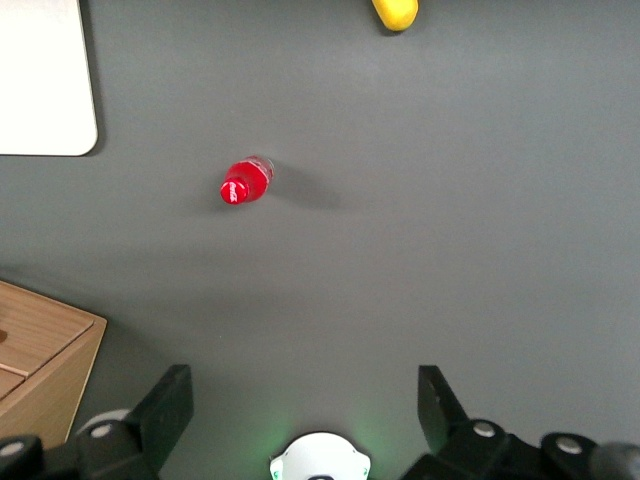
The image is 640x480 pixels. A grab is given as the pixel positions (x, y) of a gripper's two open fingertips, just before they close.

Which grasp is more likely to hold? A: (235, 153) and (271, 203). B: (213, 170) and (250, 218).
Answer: B

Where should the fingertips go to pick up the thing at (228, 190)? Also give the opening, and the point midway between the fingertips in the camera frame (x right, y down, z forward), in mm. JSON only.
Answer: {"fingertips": [[226, 167], [259, 203]], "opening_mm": 54, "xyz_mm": [-92, -61, 434]}

